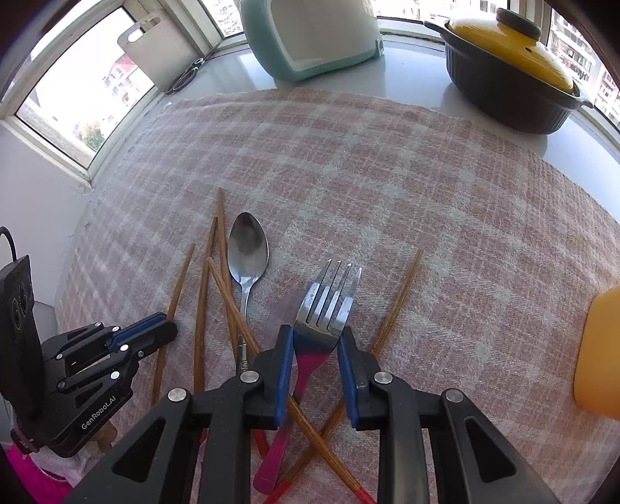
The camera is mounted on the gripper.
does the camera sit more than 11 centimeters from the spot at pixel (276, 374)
no
